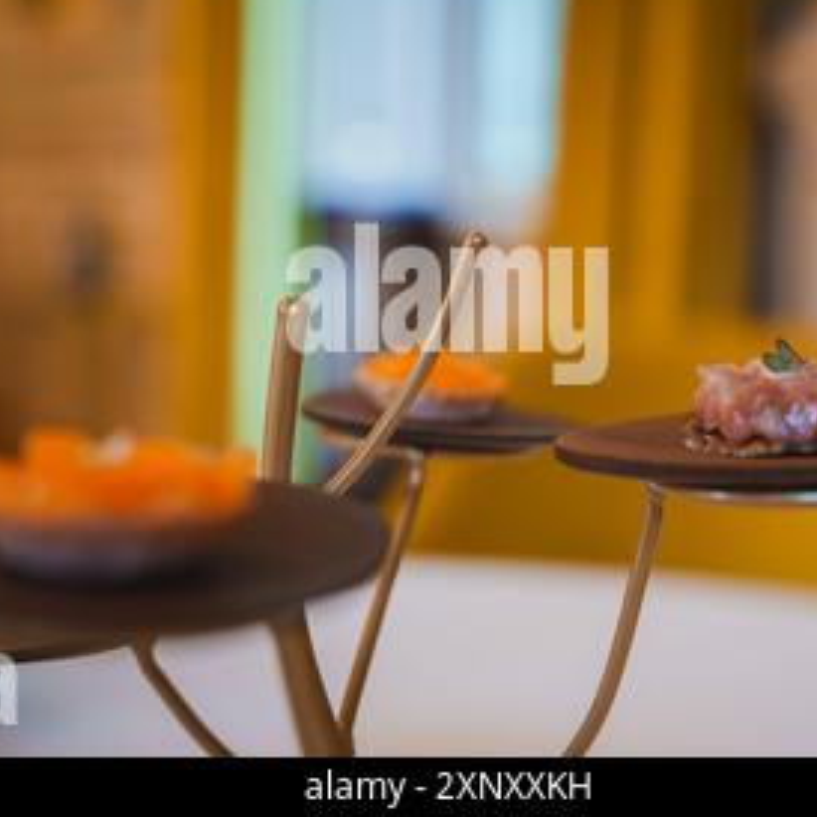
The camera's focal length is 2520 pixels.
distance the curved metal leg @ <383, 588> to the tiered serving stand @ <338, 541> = 6.4 inches.
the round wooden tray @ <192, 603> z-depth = 17.5 inches.
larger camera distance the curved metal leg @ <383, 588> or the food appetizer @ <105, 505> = The curved metal leg.
